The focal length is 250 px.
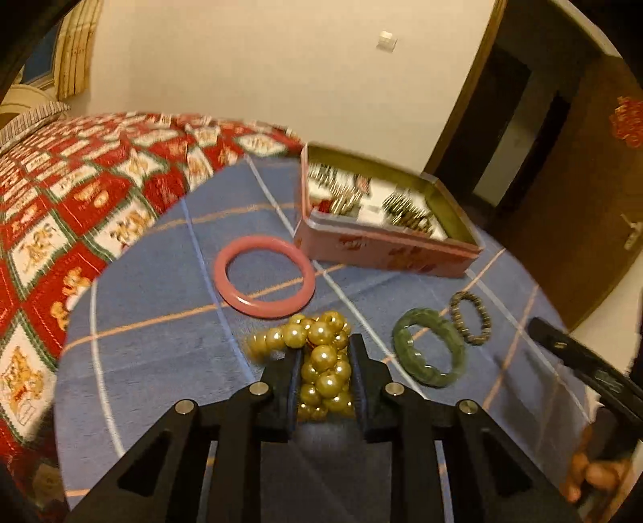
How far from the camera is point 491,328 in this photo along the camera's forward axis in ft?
0.705

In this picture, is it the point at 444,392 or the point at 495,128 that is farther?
the point at 495,128

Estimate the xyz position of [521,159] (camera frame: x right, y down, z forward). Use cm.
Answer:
(242.5, -145.0, 204.3)

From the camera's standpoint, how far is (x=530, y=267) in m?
1.062

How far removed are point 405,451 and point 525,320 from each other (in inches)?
12.15

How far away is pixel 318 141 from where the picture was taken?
124.9cm

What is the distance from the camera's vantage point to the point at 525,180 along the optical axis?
2154mm

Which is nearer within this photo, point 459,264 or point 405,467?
point 405,467

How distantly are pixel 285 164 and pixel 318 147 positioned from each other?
0.197 ft

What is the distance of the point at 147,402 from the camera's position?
3.72 inches

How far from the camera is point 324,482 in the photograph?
98 millimetres

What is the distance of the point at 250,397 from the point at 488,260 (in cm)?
35.7

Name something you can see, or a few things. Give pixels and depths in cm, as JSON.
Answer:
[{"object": "gold beads", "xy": [321, 361], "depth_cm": 9.4}]

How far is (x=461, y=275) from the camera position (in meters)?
0.253

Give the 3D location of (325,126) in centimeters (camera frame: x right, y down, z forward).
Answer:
(0.7, -82.7, 118.0)

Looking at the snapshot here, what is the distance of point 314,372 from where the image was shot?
0.099 m

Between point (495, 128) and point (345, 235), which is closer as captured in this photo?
point (345, 235)

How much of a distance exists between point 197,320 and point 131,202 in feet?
0.570
